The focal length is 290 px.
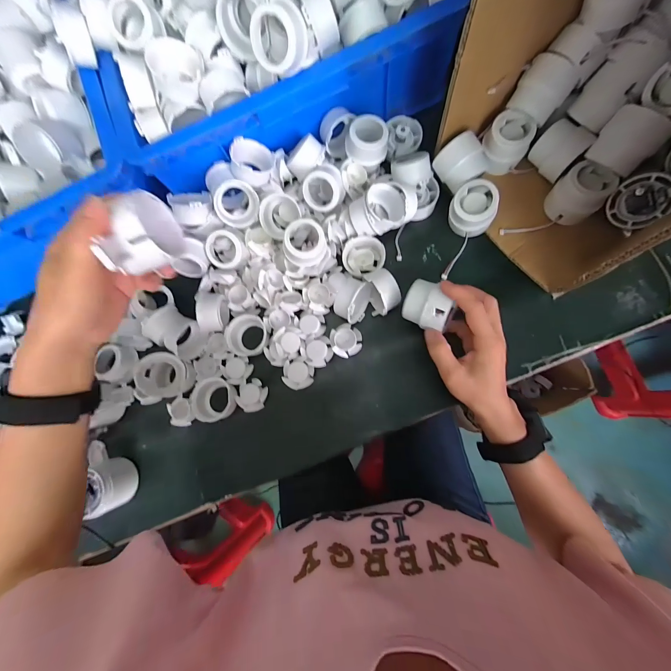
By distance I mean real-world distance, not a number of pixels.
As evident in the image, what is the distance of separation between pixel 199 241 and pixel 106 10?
0.244 metres

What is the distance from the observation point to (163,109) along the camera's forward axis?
0.332 meters

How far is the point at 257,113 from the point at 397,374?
1.121ft

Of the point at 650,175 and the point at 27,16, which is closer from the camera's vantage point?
the point at 650,175

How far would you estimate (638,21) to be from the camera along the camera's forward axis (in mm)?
286

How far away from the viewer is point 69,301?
0.718ft

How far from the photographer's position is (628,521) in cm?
97.8

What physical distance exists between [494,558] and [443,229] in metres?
0.357

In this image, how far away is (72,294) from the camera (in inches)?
8.64

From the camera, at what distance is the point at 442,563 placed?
226mm

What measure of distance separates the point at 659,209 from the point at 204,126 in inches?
19.52

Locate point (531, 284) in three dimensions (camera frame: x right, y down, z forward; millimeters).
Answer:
(242, -64, 362)

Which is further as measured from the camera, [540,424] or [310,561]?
[540,424]

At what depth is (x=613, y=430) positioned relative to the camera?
988 mm

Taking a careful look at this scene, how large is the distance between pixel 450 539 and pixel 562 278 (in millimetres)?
311

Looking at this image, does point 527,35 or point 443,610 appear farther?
point 527,35

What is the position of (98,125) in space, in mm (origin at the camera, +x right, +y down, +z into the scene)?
(-276, -245, 341)

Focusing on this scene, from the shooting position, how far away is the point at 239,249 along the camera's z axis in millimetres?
382

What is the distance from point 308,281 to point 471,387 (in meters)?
0.235

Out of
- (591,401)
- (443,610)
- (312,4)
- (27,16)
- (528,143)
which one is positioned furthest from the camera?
(591,401)

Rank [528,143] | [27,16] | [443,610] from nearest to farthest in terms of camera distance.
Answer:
[443,610], [528,143], [27,16]

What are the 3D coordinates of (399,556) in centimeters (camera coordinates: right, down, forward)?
(5.3, 18.3, 24.2)

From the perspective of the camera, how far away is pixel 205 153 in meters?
0.356
